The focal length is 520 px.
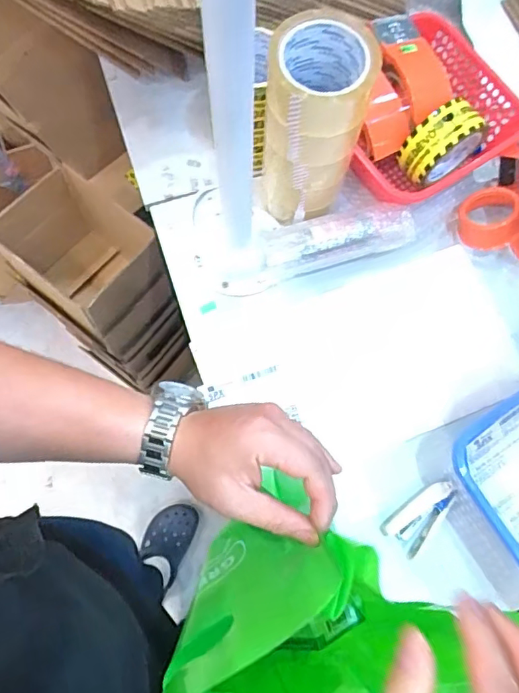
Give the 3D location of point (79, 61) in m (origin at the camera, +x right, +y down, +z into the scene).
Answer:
(-0.270, -0.427, 0.773)

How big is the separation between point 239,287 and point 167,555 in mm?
790

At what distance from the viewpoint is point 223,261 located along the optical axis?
0.646 metres

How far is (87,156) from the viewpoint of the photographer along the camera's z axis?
97.3 centimetres

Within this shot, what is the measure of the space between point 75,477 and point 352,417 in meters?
0.915

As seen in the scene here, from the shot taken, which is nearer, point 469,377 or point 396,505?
point 396,505

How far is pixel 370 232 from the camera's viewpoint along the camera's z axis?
619 mm

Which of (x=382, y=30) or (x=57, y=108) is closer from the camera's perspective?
(x=382, y=30)

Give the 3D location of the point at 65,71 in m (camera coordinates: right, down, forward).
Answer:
(-0.300, -0.425, 0.798)

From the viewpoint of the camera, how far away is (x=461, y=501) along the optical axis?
0.581m

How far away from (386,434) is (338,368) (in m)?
0.097

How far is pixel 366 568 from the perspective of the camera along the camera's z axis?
11.93 inches

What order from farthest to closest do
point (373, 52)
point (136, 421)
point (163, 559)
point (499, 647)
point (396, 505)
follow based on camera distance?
1. point (163, 559)
2. point (396, 505)
3. point (373, 52)
4. point (136, 421)
5. point (499, 647)

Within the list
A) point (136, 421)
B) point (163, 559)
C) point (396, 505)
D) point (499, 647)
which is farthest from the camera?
point (163, 559)

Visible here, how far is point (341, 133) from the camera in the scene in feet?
1.685

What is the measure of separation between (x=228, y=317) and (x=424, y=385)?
25.5 centimetres

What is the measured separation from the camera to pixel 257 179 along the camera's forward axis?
0.695 m

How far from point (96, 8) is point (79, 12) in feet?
0.108

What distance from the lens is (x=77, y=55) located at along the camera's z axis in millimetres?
762

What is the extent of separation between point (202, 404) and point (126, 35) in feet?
1.620

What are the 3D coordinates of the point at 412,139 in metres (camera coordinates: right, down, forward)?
(0.184, -0.249, 0.622)

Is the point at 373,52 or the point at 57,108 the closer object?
the point at 373,52

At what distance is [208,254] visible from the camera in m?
0.662
